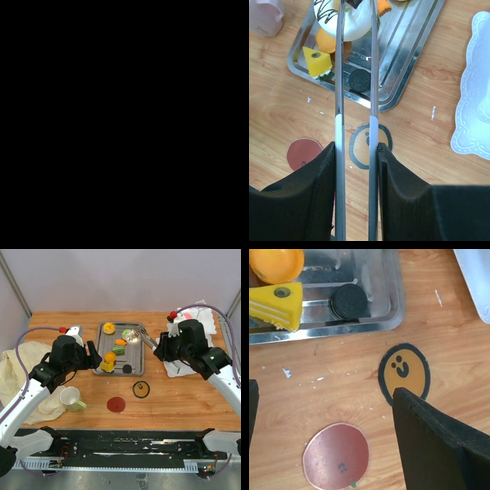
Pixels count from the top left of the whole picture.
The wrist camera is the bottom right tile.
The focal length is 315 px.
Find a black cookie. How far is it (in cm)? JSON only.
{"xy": [349, 302], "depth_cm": 39.2}
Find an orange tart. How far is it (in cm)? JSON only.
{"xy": [275, 255], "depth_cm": 34.4}
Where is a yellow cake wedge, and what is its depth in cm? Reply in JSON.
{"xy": [271, 306], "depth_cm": 32.9}
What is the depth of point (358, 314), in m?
0.396
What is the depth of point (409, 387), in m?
0.427
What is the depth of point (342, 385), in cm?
39.4
